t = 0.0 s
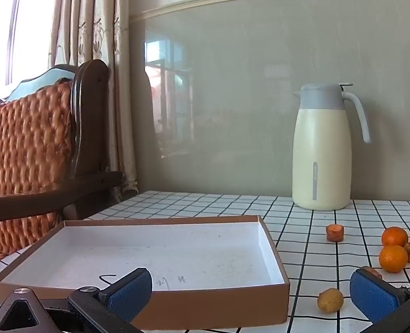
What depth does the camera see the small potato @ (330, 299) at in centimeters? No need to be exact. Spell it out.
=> Twenty-six centimetres.
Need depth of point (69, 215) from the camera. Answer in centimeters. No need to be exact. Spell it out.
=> Seventy-three centimetres.
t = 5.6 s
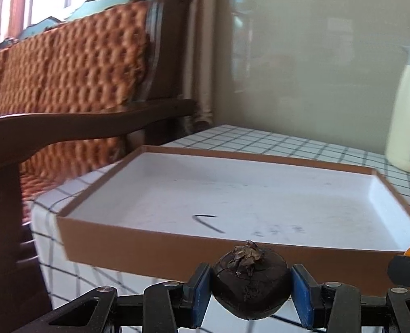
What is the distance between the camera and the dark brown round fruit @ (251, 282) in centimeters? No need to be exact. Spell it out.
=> Twelve centimetres.
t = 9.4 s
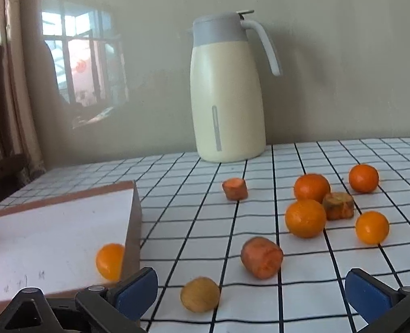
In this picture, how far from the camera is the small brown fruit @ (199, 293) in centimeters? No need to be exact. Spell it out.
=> Nineteen centimetres.
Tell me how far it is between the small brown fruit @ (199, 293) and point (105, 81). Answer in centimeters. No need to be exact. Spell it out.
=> Sixty-three centimetres.
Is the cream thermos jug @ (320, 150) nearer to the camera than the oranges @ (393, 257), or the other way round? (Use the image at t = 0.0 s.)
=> The oranges.
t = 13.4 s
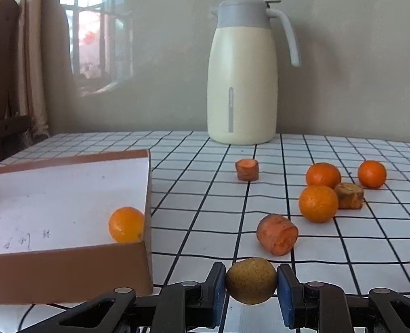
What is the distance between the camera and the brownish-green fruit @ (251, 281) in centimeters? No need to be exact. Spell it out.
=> Thirteen centimetres.
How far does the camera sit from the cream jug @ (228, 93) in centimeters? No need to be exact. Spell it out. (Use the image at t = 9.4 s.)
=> Fifty-one centimetres.
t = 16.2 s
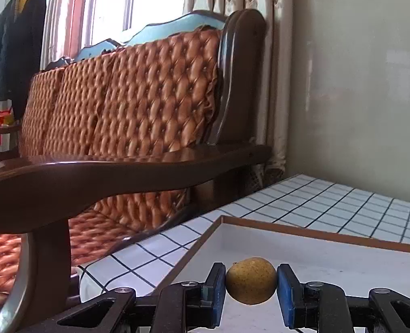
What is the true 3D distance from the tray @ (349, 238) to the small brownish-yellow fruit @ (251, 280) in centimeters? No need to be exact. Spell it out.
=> Twenty-two centimetres.
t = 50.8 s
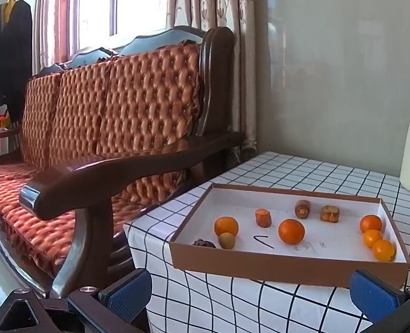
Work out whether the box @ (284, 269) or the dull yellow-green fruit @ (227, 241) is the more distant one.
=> The dull yellow-green fruit.
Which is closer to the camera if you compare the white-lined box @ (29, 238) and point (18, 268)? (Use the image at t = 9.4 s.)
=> Point (18, 268).
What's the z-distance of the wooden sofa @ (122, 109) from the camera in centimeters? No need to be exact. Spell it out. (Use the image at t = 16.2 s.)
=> Eighty-six centimetres.
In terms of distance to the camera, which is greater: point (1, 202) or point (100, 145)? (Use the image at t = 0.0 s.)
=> Point (100, 145).
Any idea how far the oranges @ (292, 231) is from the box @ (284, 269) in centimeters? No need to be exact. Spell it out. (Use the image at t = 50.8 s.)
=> Nine centimetres.
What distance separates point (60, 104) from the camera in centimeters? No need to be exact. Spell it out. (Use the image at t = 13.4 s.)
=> Seventy-five centimetres.
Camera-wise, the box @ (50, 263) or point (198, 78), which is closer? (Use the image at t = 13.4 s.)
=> The box @ (50, 263).
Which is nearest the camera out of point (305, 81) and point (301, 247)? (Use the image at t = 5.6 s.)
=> Point (301, 247).
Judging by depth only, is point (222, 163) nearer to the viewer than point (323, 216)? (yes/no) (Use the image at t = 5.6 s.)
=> No.
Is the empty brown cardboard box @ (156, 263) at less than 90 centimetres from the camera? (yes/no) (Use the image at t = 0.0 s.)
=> Yes.
